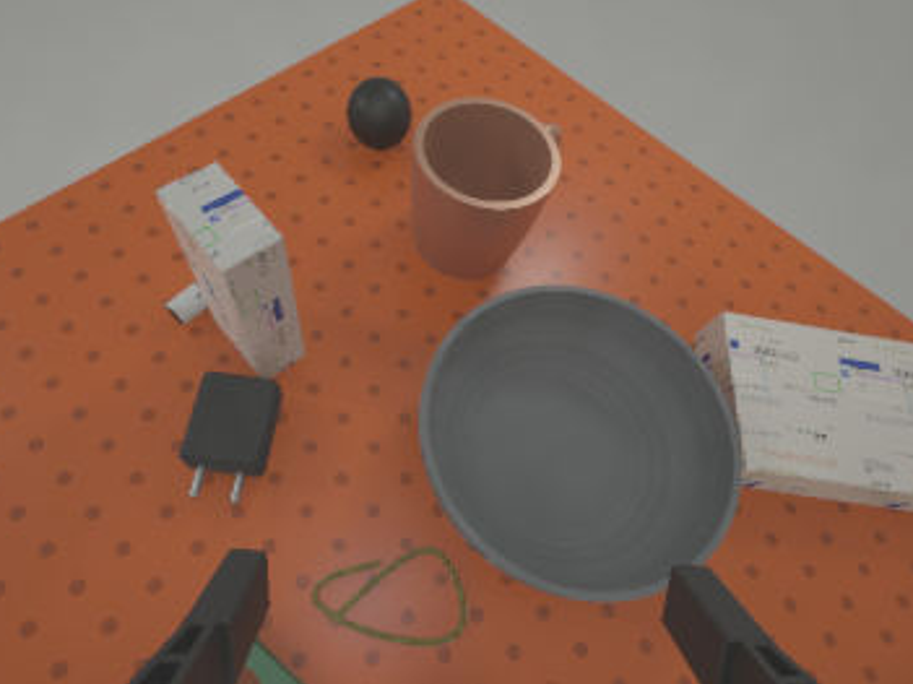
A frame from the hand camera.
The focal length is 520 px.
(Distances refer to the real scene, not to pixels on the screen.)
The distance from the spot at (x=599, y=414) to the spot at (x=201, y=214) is 8.9 inches.
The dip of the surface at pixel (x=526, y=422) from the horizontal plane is 0°.
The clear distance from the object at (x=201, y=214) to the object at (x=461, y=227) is 3.6 inches.
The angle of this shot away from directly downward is 30°.
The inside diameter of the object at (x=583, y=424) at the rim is 5.9 inches.
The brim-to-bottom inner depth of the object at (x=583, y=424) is 1.7 inches.
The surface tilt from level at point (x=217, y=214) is 0°.
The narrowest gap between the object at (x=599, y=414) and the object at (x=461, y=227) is 1.3 inches.
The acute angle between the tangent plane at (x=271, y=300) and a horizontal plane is 90°.
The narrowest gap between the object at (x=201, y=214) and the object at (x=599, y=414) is 2.7 inches.
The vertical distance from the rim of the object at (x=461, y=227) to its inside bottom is 2.6 inches.
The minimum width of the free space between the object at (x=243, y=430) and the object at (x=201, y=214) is 0.2 inches.
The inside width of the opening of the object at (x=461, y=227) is 2.7 inches.
